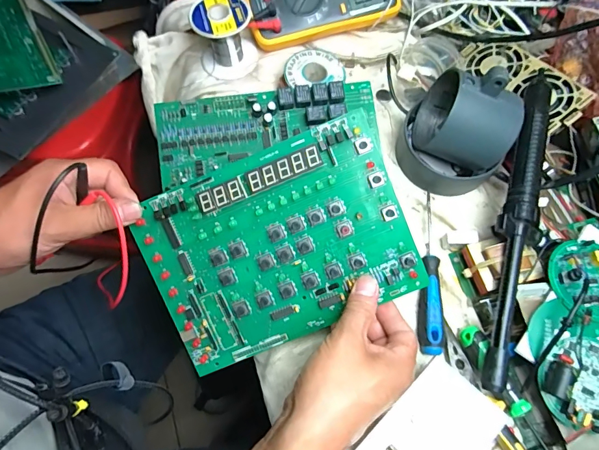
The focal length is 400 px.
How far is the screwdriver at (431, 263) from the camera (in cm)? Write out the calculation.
Edges: (430, 194), (429, 355)
Actual size across the line of sight: about 15.6 cm
Size in pixels = sqrt((430 - 429)^2 + (355 - 194)^2) = 161 px
Depth = focal length * actual size / size in pixels = 400 * 15.6 / 161 = 38.8 cm
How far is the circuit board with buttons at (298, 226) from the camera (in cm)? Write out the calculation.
Edges: (161, 293), (396, 195)
Actual size across the line of sight: about 21.5 cm
Size in pixels = sqrt((396 - 161)^2 + (293 - 195)^2) = 255 px
Depth = focal length * actual size / size in pixels = 400 * 21.5 / 255 = 33.7 cm
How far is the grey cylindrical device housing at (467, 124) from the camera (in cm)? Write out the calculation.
Edges: (399, 132), (520, 132)
Actual size across the line of sight: about 12.0 cm
Size in pixels = 520 - 399 = 121 px
Depth = focal length * actual size / size in pixels = 400 * 12.0 / 121 = 39.7 cm
